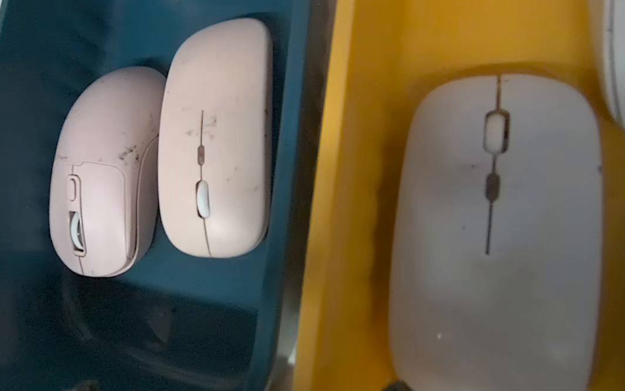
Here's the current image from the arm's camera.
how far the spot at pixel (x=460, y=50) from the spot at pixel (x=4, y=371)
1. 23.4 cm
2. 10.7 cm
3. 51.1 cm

1

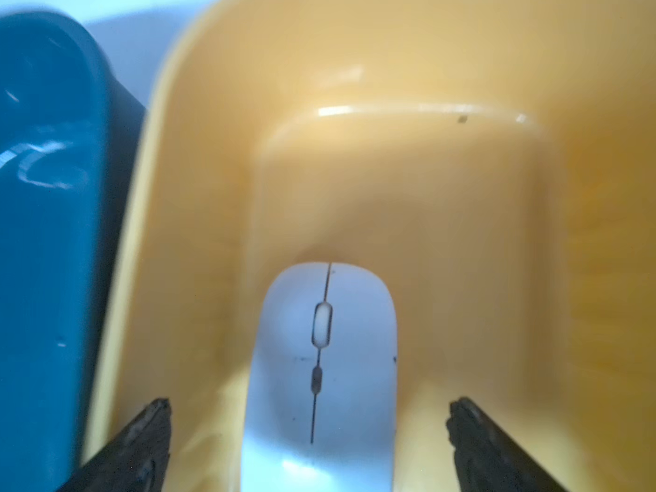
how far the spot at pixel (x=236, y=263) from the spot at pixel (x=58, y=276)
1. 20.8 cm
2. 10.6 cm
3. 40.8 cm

2

